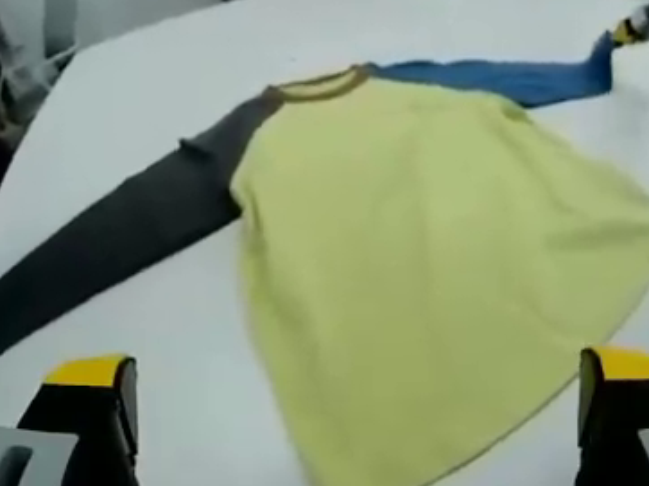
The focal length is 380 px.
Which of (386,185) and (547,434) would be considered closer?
(547,434)

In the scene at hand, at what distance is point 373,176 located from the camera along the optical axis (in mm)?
323

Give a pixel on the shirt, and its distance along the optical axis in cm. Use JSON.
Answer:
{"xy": [436, 259], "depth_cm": 26.1}

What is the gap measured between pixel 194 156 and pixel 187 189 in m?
0.050

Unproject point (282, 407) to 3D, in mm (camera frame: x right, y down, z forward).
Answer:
(-25, 96, 205)

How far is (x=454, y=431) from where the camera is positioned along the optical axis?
0.182 m

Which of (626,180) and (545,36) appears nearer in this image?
(626,180)

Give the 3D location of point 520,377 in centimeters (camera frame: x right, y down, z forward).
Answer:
(11.3, 8.4, 19.5)

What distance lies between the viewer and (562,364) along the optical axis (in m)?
0.194

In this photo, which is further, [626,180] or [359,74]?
[359,74]

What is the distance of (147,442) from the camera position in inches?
7.56

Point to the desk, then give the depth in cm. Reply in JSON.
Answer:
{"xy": [169, 43], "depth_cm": 68.7}

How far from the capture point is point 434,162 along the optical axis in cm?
32.8

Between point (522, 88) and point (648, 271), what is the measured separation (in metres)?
0.294

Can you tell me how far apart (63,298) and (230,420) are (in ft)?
0.601

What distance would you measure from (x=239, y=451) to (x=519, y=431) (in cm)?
15.4

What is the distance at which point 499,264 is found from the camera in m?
0.250

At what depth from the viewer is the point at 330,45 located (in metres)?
0.556

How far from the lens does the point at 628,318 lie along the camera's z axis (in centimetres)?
20.0
